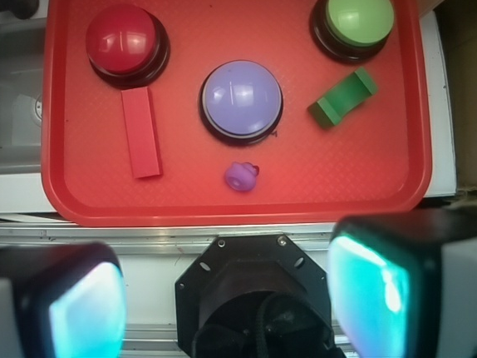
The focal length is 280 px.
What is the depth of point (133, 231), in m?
0.299
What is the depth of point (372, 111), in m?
0.316
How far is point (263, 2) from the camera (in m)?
0.322
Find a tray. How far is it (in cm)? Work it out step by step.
Pixel: (224, 10)
Endpoints: (44, 92), (425, 92)
Size in the image = 425 - 44 = 381 px
Actual size ≈ 43.8 cm
Depth = focal length × actual size / size in the image = 280 × 43.8 / 381 = 32.2 cm
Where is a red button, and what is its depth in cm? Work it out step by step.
Pixel: (121, 37)
Endpoints: (86, 39), (156, 39)
Size in the image = 156 - 86 = 70 px
Actual size ≈ 7.5 cm
Depth = focal length × actual size / size in the image = 280 × 7.5 / 70 = 30.0 cm
